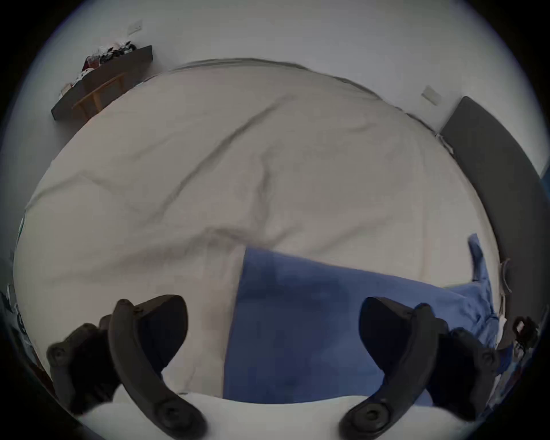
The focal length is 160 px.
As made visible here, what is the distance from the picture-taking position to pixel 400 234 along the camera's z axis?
16.8cm

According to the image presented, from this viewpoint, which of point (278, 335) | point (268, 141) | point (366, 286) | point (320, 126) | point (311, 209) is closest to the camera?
point (278, 335)

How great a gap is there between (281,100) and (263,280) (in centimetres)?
38.5

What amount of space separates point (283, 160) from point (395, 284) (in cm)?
19.8

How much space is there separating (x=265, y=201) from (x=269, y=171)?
4.5 centimetres

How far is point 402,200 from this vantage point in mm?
202

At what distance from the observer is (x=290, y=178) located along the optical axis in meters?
0.185

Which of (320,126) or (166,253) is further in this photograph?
(320,126)

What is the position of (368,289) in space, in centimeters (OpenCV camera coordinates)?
(8.8, 6.5, 12.9)

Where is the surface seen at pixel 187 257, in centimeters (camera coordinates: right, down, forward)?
(-7.4, 3.1, 12.4)

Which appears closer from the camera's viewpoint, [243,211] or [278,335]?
[278,335]

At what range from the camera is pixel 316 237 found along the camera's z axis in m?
0.150

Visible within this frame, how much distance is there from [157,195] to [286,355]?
0.198 m

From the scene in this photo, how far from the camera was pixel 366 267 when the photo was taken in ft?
0.460

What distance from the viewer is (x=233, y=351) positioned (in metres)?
0.092

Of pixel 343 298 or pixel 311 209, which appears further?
pixel 311 209

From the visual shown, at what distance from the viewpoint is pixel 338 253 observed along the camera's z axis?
14.5cm

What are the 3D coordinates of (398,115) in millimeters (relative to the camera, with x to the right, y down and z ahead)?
(617, -524, 544)

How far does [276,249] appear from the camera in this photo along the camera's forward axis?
13.9cm

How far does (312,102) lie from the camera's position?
34.0 centimetres

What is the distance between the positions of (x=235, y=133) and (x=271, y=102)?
0.163 metres

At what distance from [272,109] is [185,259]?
1.025 ft

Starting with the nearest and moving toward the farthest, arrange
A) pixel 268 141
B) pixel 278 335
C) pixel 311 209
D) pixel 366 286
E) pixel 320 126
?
pixel 278 335 < pixel 366 286 < pixel 311 209 < pixel 268 141 < pixel 320 126
